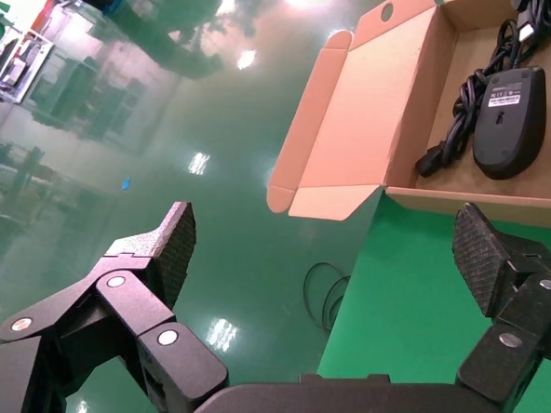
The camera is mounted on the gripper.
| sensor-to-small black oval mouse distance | 366 millimetres |
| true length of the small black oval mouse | 100 millimetres |
